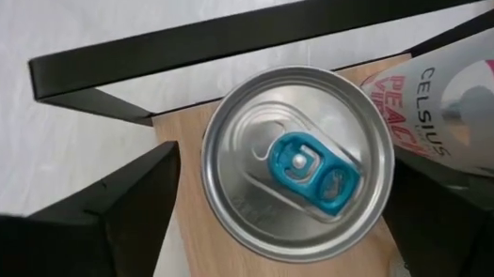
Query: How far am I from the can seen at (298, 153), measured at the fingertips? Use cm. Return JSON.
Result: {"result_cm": 2.4}
